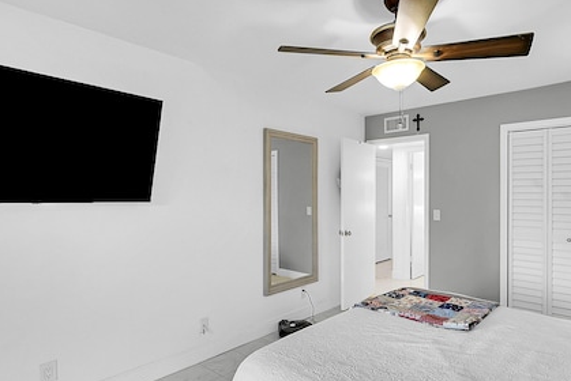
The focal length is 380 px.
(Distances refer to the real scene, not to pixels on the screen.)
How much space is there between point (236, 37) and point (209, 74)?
2.30ft

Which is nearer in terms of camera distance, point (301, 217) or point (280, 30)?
point (280, 30)

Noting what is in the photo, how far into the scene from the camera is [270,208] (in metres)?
3.60

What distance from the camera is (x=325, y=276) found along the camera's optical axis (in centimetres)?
417

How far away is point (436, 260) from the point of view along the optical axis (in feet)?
12.9

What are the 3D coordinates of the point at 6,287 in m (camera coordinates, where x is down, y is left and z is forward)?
(0.54, 1.50, 2.29)

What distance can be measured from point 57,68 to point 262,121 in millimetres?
1594

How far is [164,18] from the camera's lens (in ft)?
7.70

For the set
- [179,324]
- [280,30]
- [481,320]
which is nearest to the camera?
[481,320]

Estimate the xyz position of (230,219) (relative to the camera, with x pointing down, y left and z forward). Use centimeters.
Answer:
(25, 44, 333)

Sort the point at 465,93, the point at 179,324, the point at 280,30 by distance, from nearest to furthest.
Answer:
the point at 280,30 < the point at 179,324 < the point at 465,93

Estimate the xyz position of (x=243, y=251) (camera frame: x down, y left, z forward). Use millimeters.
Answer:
(538, 351, 3427)

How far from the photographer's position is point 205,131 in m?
3.16

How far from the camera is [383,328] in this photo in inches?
79.0

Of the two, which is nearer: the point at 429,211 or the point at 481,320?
the point at 481,320

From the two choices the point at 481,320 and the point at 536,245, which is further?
the point at 536,245

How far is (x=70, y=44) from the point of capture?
2499 mm

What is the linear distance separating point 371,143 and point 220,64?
2.19 meters

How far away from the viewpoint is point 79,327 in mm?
2538

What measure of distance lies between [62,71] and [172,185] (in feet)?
3.17

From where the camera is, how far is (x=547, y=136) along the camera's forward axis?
10.6 ft

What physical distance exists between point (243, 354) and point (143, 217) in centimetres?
140

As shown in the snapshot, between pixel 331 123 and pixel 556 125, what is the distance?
221 cm
